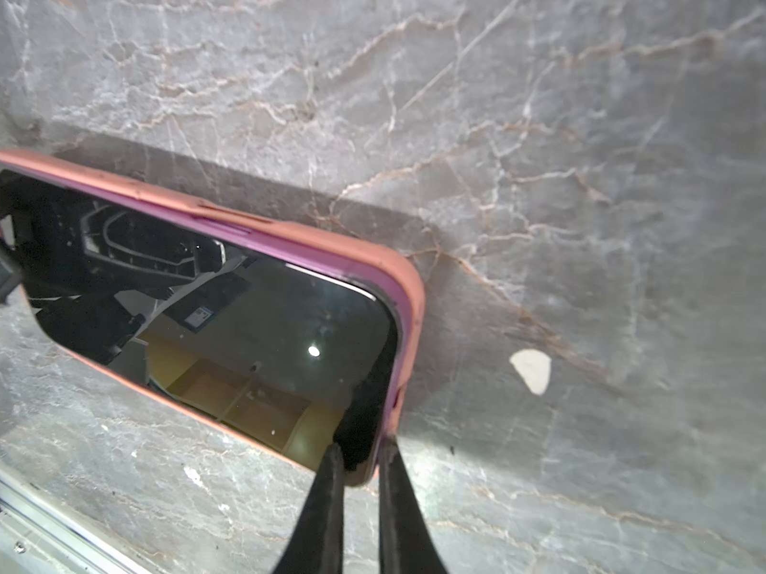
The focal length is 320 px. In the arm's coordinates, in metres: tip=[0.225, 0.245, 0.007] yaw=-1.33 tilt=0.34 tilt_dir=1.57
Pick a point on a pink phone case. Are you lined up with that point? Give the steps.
Pink phone case: at (336, 256)
Spot straight below the gripper: (358, 455)
Offset right in the picture ≈ -0.007 m
Offset up in the picture ≈ 0.057 m
Picture right, in the arm's axes = (cos(yaw), sin(yaw)) = (cos(-1.33), sin(-1.33)) = (0.238, -0.971)
Picture up, in the arm's axes = (-sin(yaw), cos(yaw)) = (0.971, 0.238)
Move = offset right · picture right + offset up · picture up = -0.007 · (0.238, -0.971) + 0.057 · (0.971, 0.238) = (0.054, 0.020) m
Goal = tip + move = (0.225, 0.245) + (0.054, 0.020) = (0.279, 0.265) m
Length of the move = √(0.054² + 0.020²) = 0.058 m
Lined up (within 0.02 m)? 0.058 ≥ 0.02, so no
